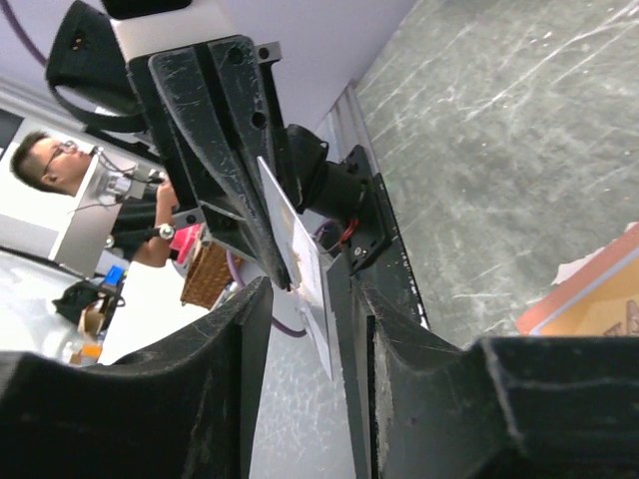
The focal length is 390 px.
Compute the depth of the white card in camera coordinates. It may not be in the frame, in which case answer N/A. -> 0.4 feet
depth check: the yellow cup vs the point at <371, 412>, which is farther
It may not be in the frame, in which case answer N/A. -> N/A
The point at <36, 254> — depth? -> 10.2 feet
